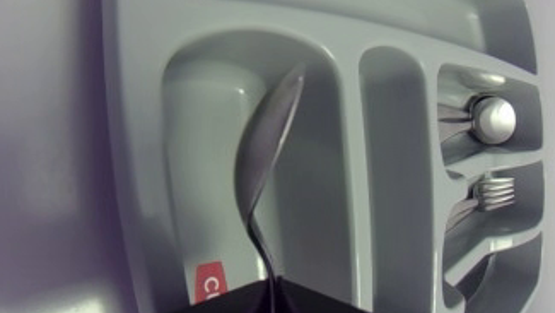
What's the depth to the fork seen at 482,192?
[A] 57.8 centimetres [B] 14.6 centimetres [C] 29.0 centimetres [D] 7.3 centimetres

C

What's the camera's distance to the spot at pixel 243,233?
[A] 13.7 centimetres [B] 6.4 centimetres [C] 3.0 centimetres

A

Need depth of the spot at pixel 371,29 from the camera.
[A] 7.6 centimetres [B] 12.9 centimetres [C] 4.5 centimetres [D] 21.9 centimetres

B

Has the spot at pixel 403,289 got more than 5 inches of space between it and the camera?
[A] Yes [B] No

A

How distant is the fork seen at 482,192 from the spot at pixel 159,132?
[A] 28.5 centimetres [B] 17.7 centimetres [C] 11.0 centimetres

A

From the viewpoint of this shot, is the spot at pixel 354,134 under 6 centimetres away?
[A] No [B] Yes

A

